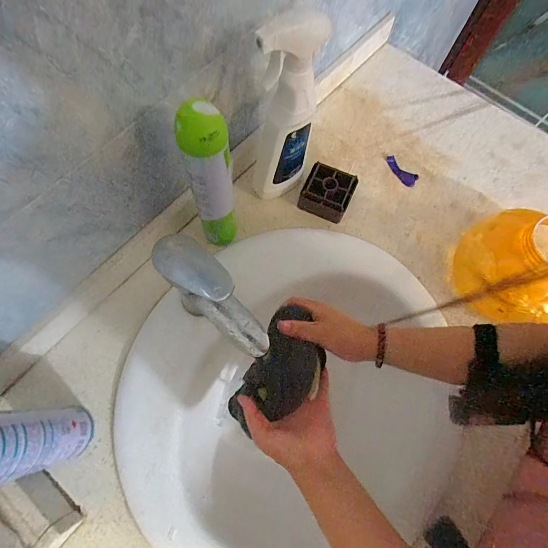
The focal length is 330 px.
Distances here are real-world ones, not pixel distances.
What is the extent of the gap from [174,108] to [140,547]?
1.688 ft

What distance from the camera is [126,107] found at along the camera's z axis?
1.085 ft

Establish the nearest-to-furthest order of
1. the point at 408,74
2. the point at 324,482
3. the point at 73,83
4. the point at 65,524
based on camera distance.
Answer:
the point at 73,83
the point at 324,482
the point at 65,524
the point at 408,74

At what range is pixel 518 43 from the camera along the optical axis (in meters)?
1.358

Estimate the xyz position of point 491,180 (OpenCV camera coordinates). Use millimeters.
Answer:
(397, -170, 618)

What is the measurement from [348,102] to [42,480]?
789mm

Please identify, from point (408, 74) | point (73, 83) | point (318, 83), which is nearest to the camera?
point (73, 83)

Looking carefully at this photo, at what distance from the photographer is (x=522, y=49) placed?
1365 mm

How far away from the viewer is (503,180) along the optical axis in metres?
0.618

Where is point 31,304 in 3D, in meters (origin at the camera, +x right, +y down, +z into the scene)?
(-0.298, 0.037, 0.399)

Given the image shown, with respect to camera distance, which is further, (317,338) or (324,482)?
(317,338)

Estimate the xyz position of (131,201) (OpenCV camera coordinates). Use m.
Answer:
(-0.185, -0.094, 0.430)

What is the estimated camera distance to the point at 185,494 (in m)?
0.403

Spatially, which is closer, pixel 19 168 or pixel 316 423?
pixel 19 168

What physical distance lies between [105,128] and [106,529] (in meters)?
0.459

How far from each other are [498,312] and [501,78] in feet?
4.913

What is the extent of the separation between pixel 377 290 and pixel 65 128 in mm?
451

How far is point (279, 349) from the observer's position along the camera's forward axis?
1.303 feet

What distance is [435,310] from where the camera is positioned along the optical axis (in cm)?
51.6

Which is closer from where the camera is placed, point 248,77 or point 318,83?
point 248,77

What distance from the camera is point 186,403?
445mm

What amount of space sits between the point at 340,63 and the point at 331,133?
0.486ft

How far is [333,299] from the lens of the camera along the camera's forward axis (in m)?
0.532
